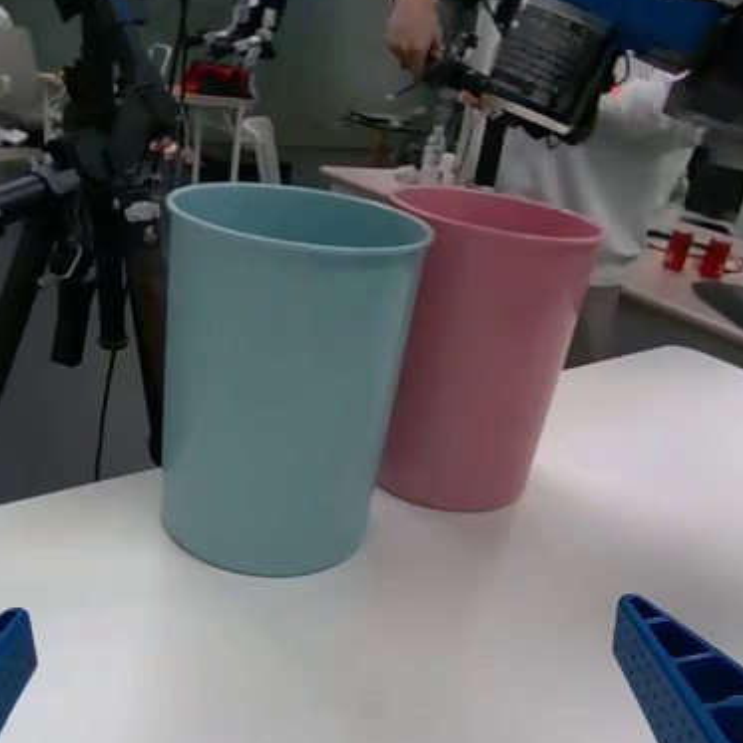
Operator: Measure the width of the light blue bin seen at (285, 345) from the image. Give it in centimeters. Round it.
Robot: It's about 13 cm across.
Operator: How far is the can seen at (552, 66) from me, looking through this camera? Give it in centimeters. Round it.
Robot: That's 44 cm.
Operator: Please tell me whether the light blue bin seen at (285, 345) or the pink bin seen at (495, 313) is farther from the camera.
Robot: The pink bin is farther.
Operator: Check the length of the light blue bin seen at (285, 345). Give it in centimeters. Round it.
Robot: 26 cm or so.
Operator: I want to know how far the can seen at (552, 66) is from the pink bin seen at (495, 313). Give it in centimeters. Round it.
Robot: Close to 15 cm.
